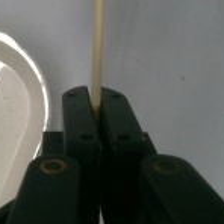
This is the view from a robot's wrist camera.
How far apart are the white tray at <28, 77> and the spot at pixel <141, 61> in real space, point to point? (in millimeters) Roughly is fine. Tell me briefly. approx 49 millimeters
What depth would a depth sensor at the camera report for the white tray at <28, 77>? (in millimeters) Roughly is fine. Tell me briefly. 126 millimeters, roughly.
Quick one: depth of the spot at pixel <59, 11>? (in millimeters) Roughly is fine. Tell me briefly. The depth is 137 millimeters.
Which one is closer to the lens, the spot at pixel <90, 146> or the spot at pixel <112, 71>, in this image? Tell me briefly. The spot at pixel <90, 146> is closer.
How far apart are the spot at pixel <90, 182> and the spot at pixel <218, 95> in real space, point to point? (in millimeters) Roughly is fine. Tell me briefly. They're about 91 millimeters apart.
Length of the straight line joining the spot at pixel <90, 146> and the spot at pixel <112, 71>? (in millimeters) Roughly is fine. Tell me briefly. Estimated: 70 millimeters.
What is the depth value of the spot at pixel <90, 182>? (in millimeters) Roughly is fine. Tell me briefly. It's about 78 millimeters away.
